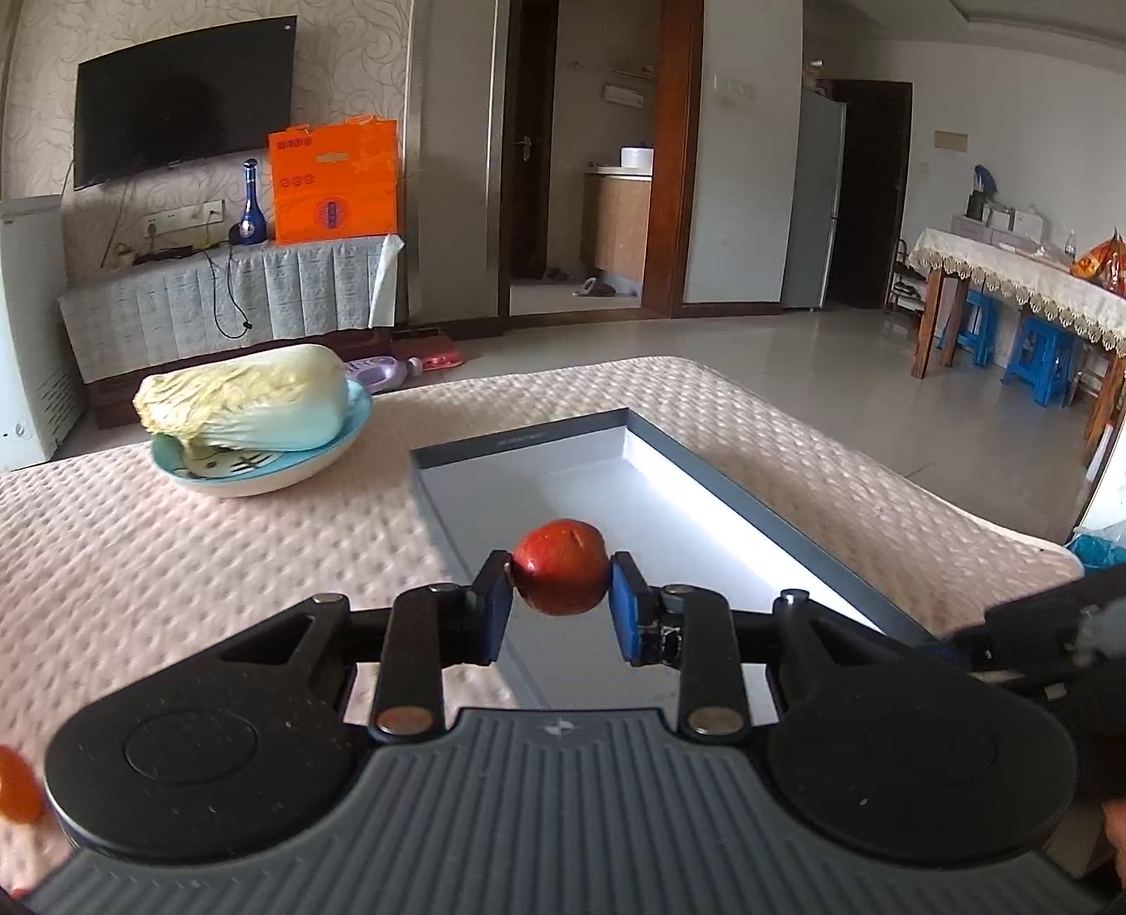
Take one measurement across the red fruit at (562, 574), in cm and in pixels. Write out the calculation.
Physical size ≈ 2.7 cm
Opposite edges: (549, 522), (573, 614)
Size in pixels = √((573 − 549)² + (614 − 522)²) = 95 px
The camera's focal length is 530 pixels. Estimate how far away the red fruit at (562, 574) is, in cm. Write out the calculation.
Distance = focal length × physical size / size in pixels = 530 × 2.7 / 95 = 15.1 cm
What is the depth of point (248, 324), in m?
1.402
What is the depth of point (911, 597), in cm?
27.3
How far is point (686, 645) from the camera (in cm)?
8.2
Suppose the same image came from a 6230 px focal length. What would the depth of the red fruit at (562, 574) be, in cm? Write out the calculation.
Distance = focal length × physical size / size in pixels = 6230 × 2.7 / 95 = 177.1 cm
